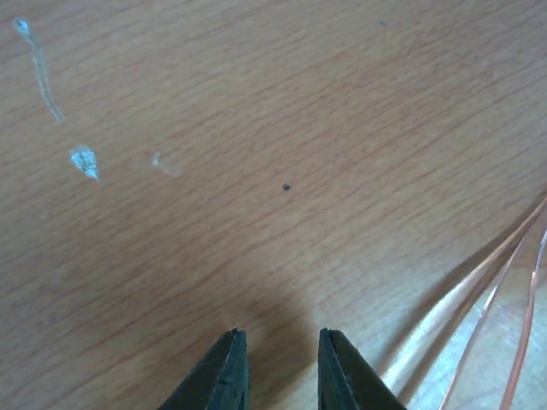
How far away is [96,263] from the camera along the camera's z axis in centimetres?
9.2

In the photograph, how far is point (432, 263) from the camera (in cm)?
10.9

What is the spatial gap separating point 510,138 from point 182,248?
0.101 metres

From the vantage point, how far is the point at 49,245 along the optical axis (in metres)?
0.091

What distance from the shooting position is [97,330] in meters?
0.091

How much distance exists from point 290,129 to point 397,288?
5.3 centimetres

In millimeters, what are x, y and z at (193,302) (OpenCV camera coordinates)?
(-20, 24, 96)

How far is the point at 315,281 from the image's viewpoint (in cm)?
10.2

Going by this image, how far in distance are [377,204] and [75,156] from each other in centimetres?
7.8

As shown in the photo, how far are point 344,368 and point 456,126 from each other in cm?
7.9

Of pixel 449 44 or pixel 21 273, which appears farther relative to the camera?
pixel 449 44

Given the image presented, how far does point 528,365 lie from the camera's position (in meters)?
0.113

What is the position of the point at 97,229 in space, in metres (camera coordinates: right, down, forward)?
(-0.042, 0.006, 0.093)

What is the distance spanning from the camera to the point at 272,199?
0.332 ft

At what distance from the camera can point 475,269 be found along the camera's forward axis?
0.111 meters

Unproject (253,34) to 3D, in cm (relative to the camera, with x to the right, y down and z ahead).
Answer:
(-0.5, -4.5, 10.3)

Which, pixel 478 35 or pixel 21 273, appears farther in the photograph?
pixel 478 35

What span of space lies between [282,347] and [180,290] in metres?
0.030

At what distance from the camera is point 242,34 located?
0.102 metres

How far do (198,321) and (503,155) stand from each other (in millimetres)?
100
